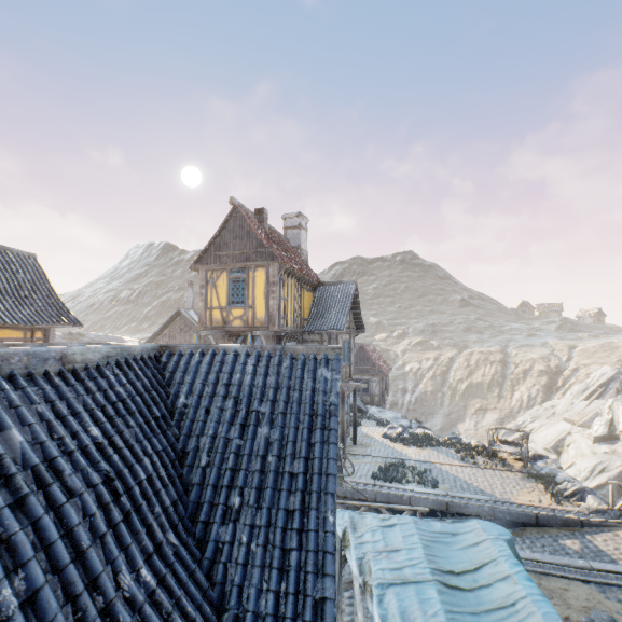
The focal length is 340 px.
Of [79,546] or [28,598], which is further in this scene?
[79,546]

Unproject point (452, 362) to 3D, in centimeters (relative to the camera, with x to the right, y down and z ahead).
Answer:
(2836, 1052, 6942)

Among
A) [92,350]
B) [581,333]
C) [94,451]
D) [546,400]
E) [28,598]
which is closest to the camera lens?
[28,598]

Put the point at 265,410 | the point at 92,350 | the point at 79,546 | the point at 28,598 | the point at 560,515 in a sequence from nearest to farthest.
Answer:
the point at 28,598, the point at 79,546, the point at 92,350, the point at 265,410, the point at 560,515

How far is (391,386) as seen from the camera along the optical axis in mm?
62596

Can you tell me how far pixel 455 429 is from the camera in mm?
50583

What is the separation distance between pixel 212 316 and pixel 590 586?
51.9 feet

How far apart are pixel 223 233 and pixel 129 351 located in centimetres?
1251

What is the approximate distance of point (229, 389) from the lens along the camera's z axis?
17.0ft

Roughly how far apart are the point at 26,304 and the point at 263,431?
40.9 ft

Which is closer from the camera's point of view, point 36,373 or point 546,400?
point 36,373

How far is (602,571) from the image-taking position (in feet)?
31.7

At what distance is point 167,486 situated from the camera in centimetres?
395

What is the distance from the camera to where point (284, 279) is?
53.2ft

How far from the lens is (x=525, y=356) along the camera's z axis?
64400mm

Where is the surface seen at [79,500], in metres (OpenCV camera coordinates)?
(-2.00, 1.64, 2.92)

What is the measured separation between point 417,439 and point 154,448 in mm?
20428

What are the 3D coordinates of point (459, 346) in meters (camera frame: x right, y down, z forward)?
(32.97, 8.03, 76.71)

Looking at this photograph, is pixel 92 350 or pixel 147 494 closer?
pixel 147 494

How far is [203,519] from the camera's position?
156 inches

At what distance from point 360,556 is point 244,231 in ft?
45.6

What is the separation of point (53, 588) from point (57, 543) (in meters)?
0.27

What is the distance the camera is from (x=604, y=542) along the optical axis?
1157 centimetres
